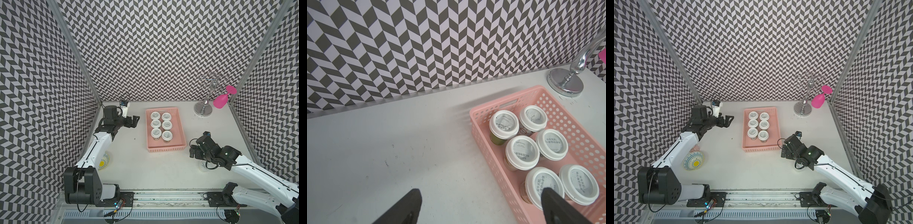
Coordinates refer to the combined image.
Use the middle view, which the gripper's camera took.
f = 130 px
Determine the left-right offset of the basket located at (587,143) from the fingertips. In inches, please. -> 11 inches to the right
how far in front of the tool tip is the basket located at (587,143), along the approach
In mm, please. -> approx. 196 millimetres
